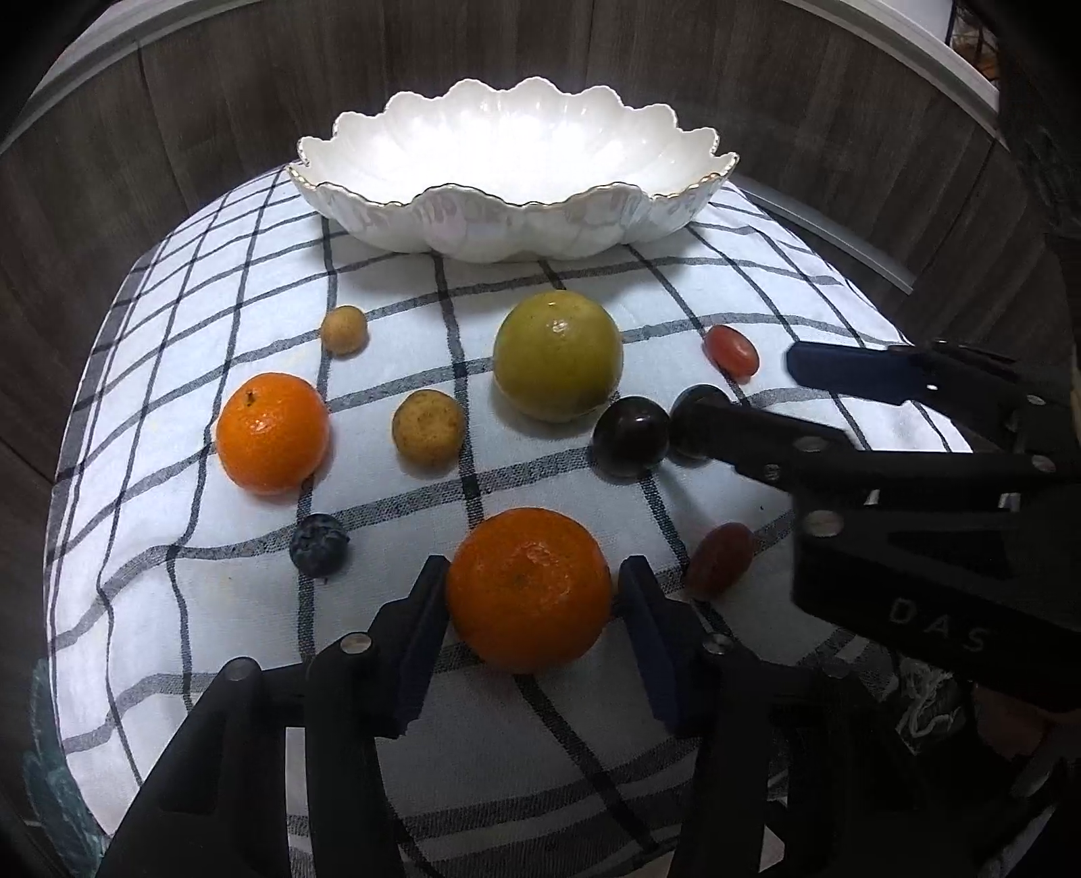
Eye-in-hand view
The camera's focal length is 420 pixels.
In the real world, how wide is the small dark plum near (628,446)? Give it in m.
0.026 m
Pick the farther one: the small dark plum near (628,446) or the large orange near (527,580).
the small dark plum
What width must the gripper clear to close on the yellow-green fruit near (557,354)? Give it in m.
0.045 m
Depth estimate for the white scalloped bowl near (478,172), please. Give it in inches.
10.8 in
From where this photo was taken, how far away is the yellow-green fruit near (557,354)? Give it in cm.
13.0 cm
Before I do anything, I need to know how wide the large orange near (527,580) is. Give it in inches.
1.6 in
